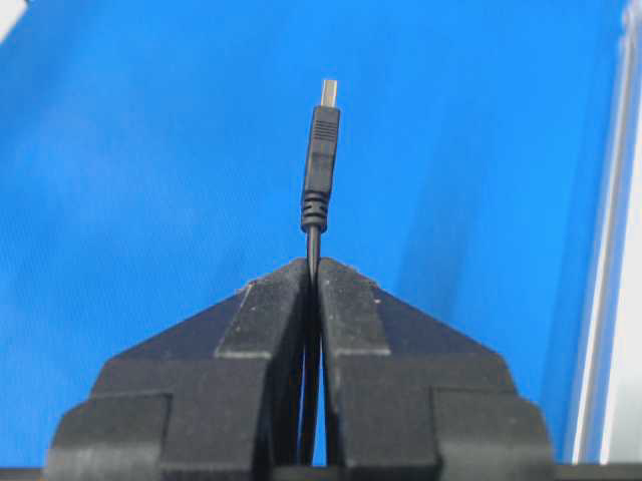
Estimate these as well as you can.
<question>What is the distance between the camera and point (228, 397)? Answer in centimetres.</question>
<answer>It's 7.3 centimetres away.</answer>
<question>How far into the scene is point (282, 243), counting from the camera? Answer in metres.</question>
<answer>Somewhere near 0.233 metres.</answer>
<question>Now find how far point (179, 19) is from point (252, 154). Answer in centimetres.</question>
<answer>7.1 centimetres</answer>
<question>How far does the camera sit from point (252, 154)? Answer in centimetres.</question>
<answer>Roughly 24.7 centimetres from the viewpoint.</answer>
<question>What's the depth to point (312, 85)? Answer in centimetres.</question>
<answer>That's 25.9 centimetres.</answer>
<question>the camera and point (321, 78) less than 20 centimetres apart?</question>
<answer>No</answer>
